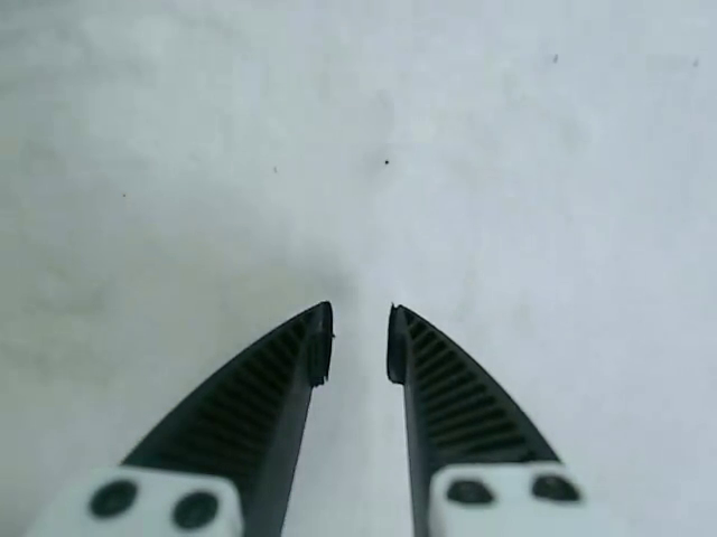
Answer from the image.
depth of the spot at (134,71): 15.7 cm
estimated depth of the spot at (146,345): 16.5 cm
distance from the spot at (519,426) to the spot at (376,275): 9.0 cm
lens-to-spot at (472,439) distance: 9.2 cm
true distance the spot at (472,439) to the spot at (146,345): 11.7 cm
more distant: the spot at (519,426) or the spot at (44,243): the spot at (44,243)
